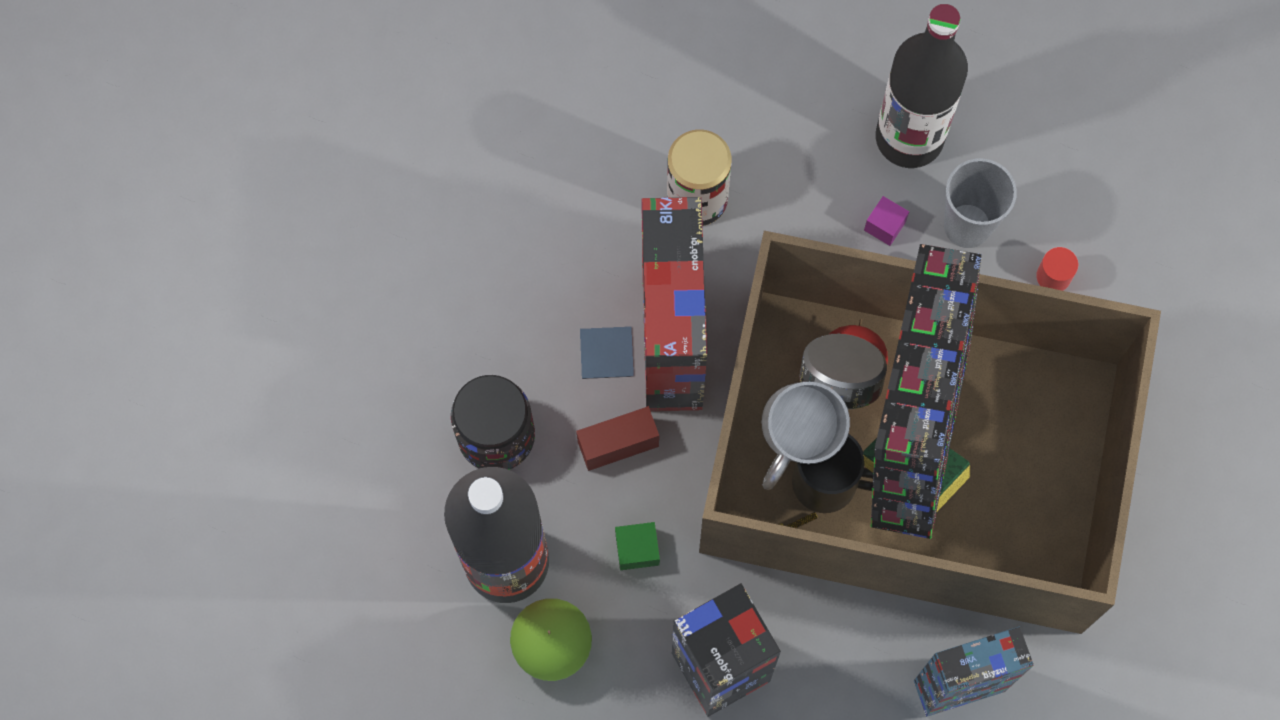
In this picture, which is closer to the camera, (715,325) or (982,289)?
(982,289)

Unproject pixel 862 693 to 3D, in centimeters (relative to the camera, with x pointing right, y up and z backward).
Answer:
(22.6, -33.9, -227.4)

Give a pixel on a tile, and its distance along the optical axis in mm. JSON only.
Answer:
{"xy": [606, 352], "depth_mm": 2374}

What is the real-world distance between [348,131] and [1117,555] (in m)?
0.942

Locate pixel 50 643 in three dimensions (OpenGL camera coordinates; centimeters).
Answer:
(-60.4, -29.0, -229.2)

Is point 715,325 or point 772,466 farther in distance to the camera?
point 715,325

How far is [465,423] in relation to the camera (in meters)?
2.250

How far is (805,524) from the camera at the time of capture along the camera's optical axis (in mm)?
2320

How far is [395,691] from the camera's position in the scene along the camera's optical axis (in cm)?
227.7

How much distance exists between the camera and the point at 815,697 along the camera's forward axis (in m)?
2.273

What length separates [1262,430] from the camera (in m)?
2.349

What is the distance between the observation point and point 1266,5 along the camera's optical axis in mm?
2486

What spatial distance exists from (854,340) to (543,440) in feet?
1.132

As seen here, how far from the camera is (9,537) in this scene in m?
2.324

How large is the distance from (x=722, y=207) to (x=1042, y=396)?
1.290 feet

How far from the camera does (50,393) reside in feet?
7.767

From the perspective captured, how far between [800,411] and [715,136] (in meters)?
0.308
